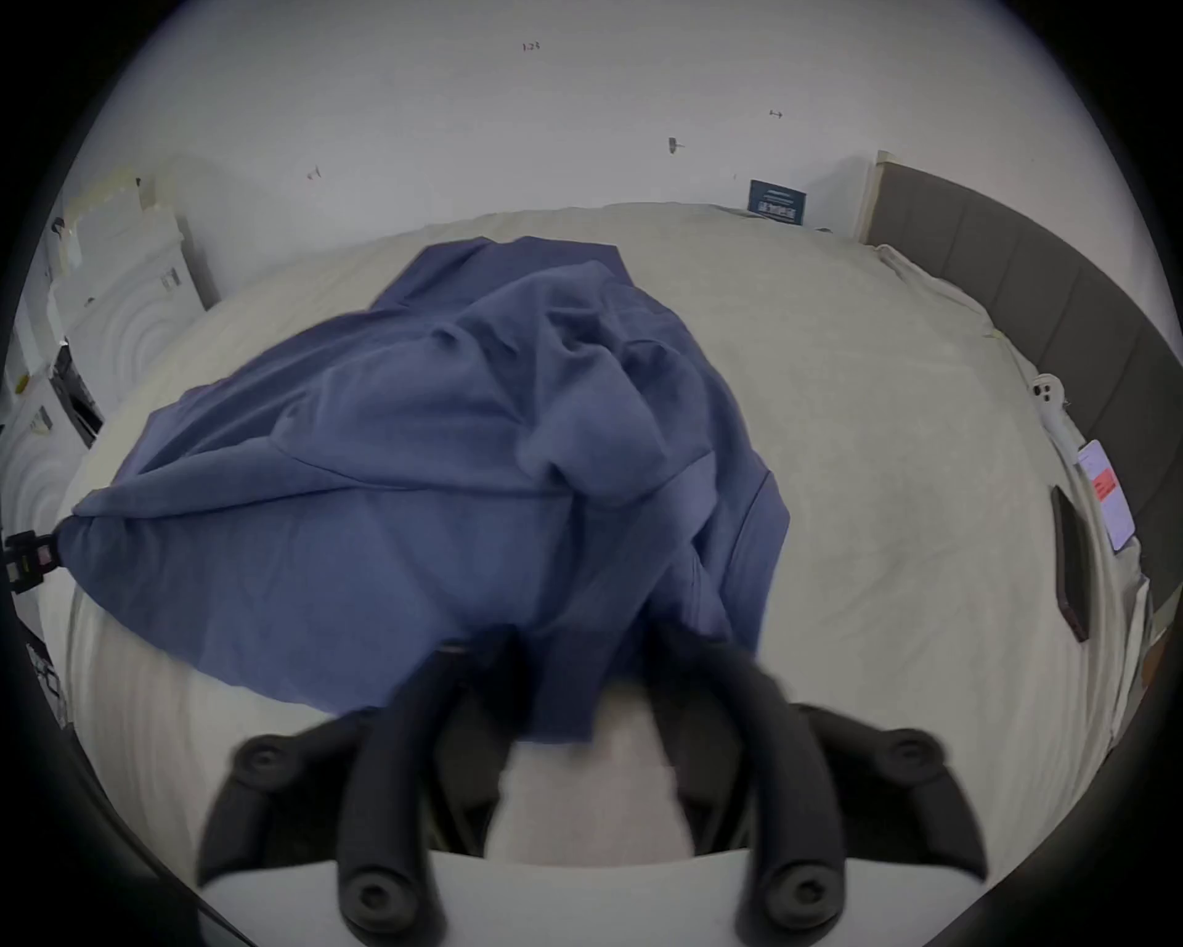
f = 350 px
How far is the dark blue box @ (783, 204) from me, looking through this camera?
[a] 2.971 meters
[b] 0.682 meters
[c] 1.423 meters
[b] 0.682 meters
